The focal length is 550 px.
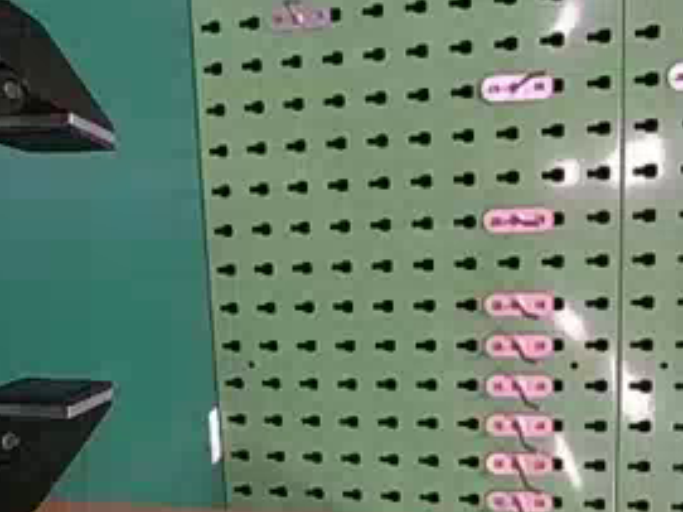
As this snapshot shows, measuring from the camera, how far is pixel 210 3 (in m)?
0.61

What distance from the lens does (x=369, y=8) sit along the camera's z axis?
1.948 ft

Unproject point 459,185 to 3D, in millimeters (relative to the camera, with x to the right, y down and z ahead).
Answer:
(127, -75, 583)

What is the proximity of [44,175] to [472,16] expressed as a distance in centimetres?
52.5

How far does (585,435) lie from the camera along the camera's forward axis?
59.6 centimetres

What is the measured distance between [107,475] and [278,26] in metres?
0.59

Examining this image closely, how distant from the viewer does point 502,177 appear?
59.6 centimetres

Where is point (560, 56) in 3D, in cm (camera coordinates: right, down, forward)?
(22.3, -20.2, 55.3)

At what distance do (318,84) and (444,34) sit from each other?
143mm

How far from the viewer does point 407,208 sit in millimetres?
594

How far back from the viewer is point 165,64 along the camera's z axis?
62.4cm

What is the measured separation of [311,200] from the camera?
2.001 ft

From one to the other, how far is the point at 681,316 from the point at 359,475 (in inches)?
15.55

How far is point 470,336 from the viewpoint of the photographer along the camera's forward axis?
23.54 inches

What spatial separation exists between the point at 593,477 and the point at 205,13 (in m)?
0.68

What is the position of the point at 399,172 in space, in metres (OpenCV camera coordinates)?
(0.063, -0.090, 0.591)

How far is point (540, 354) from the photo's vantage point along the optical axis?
1.937ft

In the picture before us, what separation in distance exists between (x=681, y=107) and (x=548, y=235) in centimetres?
17.8
